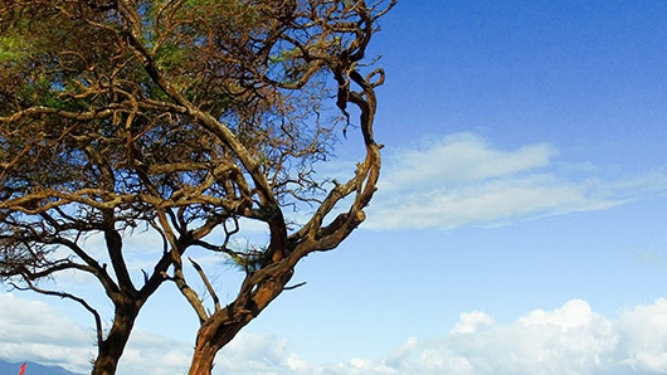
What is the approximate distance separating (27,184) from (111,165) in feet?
7.43

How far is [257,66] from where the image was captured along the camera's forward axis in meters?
16.9

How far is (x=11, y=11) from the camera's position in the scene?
14.6 meters

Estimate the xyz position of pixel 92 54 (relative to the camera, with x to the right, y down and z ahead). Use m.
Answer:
(-5.17, -2.84, 17.25)

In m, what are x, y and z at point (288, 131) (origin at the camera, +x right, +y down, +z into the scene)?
(-1.08, -1.34, 19.39)

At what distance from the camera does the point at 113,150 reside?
62.0 ft

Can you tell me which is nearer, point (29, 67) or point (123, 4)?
point (123, 4)

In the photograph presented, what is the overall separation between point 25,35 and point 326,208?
8.20 meters

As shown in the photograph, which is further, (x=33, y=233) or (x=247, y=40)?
(x=33, y=233)

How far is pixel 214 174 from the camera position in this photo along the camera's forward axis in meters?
15.9

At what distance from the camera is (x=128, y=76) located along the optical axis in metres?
18.3

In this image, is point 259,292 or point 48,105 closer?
point 259,292

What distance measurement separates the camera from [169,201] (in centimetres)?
1553

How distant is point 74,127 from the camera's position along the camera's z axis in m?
16.9

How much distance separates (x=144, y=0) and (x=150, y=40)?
1.06 meters

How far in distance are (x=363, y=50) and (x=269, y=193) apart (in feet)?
11.0

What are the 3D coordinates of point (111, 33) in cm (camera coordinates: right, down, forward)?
(-424, -294, 1539)

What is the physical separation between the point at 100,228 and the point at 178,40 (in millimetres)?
6267

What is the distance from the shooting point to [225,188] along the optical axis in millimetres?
17055

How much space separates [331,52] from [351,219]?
3.33 metres

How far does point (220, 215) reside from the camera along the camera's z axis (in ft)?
62.8
